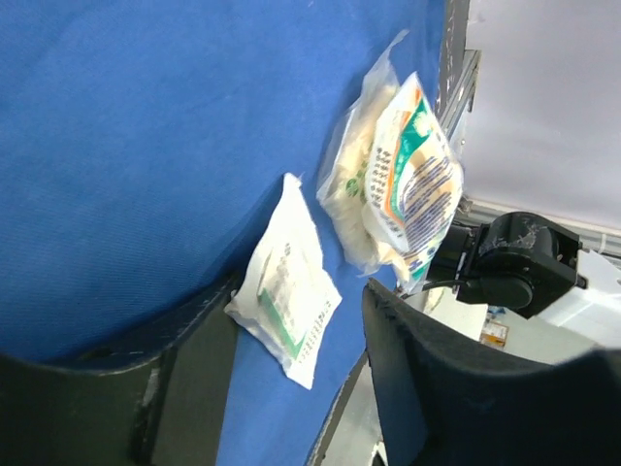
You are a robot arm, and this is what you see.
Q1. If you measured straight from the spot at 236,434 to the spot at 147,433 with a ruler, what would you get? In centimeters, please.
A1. Roughly 12.0 centimetres

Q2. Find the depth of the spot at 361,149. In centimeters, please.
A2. Roughly 17.2 centimetres

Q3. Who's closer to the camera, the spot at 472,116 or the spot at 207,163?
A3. The spot at 207,163

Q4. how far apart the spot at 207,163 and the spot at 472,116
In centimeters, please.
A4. Roughly 57.7 centimetres

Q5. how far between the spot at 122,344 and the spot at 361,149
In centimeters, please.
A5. Roughly 12.8 centimetres

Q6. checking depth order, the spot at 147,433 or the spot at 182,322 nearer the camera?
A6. The spot at 147,433

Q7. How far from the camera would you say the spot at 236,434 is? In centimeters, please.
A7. Roughly 17.4 centimetres

